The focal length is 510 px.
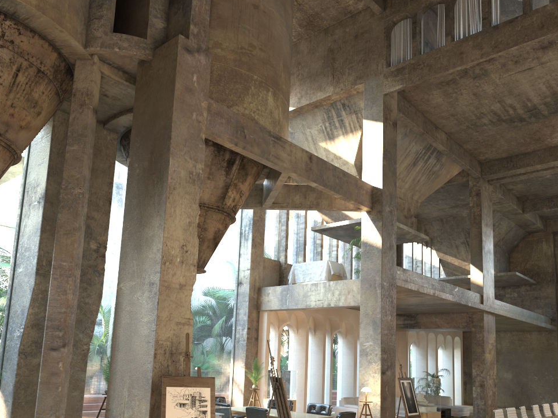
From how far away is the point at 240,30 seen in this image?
10604 millimetres

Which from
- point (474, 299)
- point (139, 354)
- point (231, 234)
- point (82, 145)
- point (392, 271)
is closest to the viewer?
point (139, 354)

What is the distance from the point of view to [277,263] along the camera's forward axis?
16639 millimetres

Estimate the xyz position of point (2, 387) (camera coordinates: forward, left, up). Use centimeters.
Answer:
(896, 512, -328)

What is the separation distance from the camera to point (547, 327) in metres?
22.9

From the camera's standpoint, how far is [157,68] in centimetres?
812

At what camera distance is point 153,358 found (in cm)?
650

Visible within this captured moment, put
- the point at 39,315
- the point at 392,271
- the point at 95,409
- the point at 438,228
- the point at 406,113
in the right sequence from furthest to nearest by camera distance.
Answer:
1. the point at 95,409
2. the point at 438,228
3. the point at 406,113
4. the point at 392,271
5. the point at 39,315

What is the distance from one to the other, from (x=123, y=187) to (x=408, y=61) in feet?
130

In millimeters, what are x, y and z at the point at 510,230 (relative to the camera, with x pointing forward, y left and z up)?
(24842, -11265, -1054)

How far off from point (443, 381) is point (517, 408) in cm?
374

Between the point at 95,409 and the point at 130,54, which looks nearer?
the point at 130,54

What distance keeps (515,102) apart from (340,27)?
5.40m

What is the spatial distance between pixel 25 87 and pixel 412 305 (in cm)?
1329

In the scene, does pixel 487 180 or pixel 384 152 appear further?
pixel 487 180

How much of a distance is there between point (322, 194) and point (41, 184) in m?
6.64

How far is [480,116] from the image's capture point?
628 inches

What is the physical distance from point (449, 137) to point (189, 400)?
13.9 m

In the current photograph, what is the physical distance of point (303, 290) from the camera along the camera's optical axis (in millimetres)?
14396

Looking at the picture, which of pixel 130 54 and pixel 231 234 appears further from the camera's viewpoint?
pixel 231 234

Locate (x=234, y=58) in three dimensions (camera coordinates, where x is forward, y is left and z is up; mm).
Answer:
(10374, 867, 2893)

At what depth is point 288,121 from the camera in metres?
11.7

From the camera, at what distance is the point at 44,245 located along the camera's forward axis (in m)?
9.24
